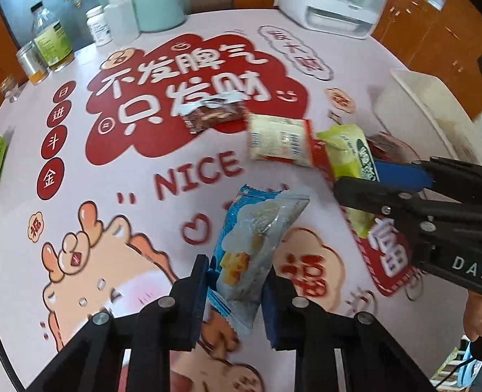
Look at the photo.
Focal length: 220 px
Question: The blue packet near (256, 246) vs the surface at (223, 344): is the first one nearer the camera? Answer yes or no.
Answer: yes

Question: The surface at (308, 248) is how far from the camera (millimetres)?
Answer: 200 millimetres

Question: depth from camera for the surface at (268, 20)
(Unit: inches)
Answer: 15.8 inches

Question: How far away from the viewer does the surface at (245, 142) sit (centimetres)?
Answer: 24.1 centimetres

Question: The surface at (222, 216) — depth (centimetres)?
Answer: 20.5 centimetres

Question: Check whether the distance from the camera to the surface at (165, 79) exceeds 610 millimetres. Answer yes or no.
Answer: no

